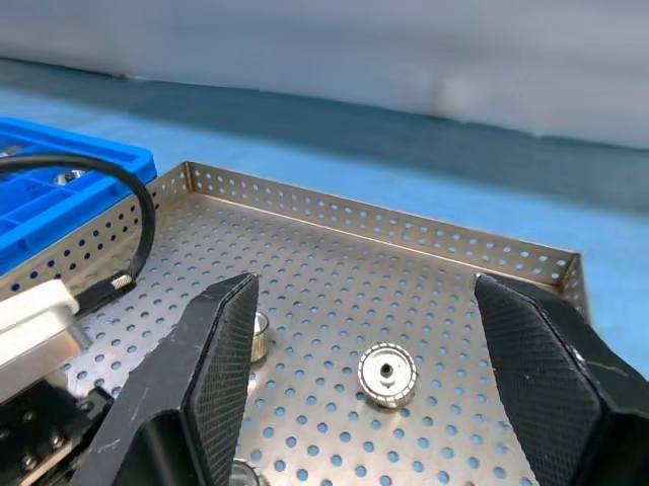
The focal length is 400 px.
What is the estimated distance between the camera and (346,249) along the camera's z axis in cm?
38.2

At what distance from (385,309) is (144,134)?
0.44 metres

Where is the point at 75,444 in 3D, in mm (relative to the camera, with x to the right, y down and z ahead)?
(-98, 80, 160)

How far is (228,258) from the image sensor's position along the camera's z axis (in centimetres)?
36.8

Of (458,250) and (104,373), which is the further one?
(458,250)

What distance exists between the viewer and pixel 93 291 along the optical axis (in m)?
0.16

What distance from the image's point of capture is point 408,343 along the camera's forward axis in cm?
29.4

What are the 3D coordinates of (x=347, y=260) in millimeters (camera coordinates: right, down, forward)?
(24, 14, 369)

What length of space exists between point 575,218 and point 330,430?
34.5cm

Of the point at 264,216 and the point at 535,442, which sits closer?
the point at 535,442

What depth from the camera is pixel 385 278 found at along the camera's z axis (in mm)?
353

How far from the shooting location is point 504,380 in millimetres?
88

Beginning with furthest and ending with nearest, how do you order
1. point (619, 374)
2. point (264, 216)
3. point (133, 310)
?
point (264, 216) > point (133, 310) > point (619, 374)

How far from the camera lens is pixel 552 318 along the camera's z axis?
0.07 meters

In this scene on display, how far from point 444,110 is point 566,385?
2.080ft

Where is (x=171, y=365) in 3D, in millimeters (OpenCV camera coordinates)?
(-24, 19, 65)

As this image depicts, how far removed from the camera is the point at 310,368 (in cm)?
27.7

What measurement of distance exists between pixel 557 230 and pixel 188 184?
1.286 feet

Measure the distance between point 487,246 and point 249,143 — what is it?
339 millimetres

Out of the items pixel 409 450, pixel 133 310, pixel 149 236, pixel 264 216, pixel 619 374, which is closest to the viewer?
pixel 619 374

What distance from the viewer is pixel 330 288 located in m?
0.34

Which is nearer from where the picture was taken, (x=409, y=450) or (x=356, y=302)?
(x=409, y=450)

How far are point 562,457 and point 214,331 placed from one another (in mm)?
63
